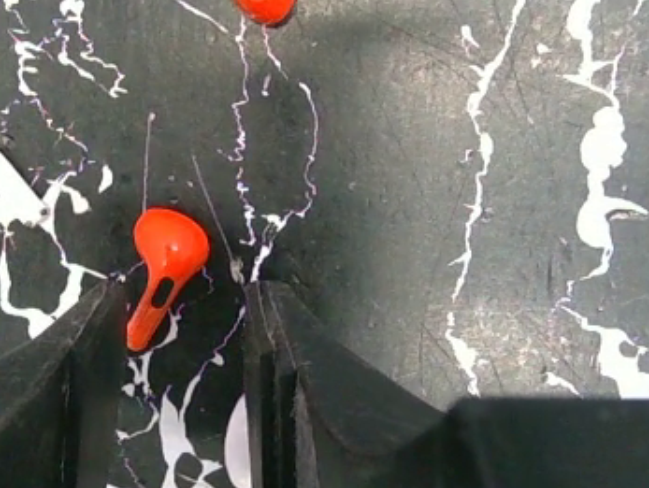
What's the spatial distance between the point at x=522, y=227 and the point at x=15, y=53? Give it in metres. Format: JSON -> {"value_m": 0.114}
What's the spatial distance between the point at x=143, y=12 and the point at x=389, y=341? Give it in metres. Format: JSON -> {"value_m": 0.088}
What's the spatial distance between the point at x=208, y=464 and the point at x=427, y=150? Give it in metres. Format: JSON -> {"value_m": 0.087}
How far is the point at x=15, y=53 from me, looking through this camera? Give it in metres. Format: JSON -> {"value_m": 0.150}
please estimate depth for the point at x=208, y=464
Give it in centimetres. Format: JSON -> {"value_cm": 17.1}
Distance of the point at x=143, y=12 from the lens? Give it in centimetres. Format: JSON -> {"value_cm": 14.9}
